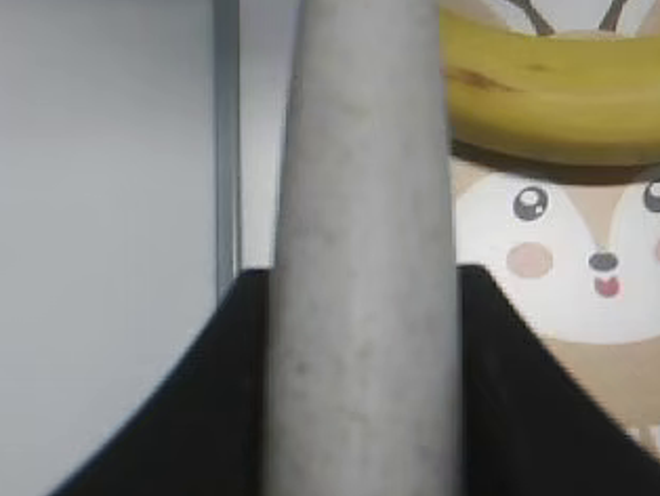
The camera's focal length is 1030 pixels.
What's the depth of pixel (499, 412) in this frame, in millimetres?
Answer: 88 millimetres.
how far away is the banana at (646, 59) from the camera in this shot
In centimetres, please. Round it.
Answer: 29 centimetres.
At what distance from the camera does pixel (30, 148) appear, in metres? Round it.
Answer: 0.33 metres.
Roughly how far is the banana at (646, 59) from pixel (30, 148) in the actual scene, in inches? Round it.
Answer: 7 inches.
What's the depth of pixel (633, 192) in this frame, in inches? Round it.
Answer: 12 inches.
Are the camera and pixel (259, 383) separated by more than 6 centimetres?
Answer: Yes.
